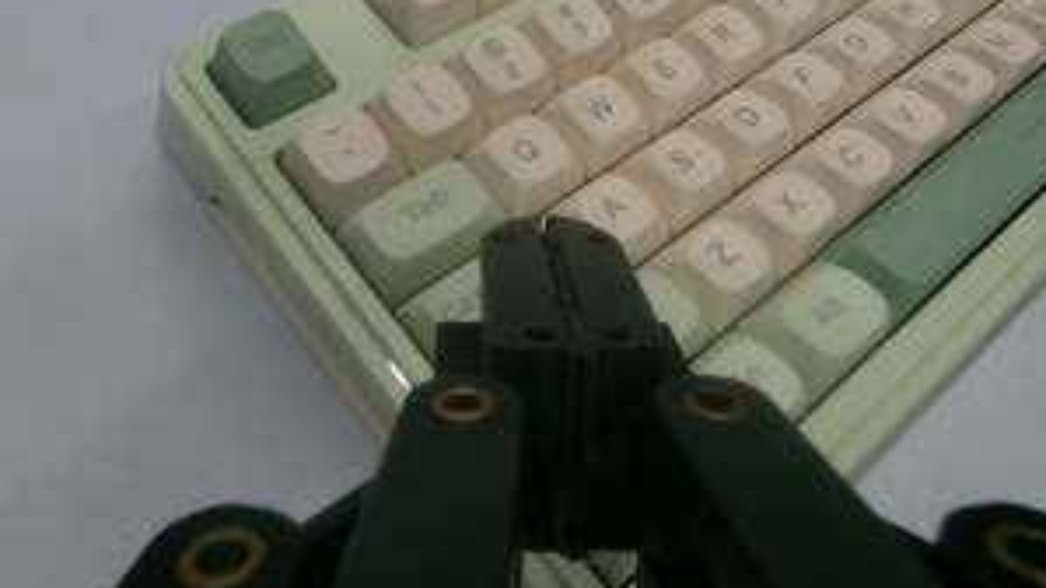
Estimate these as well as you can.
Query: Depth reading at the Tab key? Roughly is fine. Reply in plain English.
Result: I'd say 13 cm.
